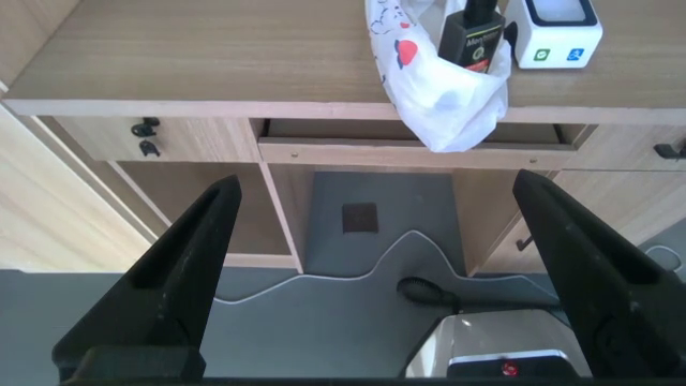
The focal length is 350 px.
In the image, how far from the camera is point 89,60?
51.0 centimetres

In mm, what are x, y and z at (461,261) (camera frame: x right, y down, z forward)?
(362, 177, 1070)

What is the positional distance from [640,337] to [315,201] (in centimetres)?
112.8

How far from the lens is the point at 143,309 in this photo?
0.076 metres

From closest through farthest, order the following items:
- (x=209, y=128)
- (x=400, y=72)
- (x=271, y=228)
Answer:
(x=400, y=72), (x=209, y=128), (x=271, y=228)

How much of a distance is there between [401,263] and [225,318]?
0.531 m

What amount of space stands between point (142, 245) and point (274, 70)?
1.936ft

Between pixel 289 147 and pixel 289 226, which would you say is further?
pixel 289 226

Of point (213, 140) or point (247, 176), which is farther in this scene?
point (247, 176)

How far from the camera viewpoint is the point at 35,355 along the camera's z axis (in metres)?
0.966

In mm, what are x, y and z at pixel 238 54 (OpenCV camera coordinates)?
(-149, -215, 512)

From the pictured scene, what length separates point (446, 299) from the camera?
1007 millimetres

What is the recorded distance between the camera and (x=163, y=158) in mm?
581

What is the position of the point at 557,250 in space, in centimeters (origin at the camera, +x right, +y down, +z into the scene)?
(6.3, 1.4, 10.3)

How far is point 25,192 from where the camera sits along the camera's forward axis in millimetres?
666

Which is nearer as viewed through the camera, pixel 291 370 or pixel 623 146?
pixel 623 146

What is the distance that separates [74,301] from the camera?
1.043 meters

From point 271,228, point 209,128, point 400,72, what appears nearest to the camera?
point 400,72

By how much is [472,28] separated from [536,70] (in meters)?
0.173

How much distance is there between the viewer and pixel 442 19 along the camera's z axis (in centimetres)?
54.6

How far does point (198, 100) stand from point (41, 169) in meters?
0.365

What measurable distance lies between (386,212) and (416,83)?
2.695 feet

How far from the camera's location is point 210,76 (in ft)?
1.593
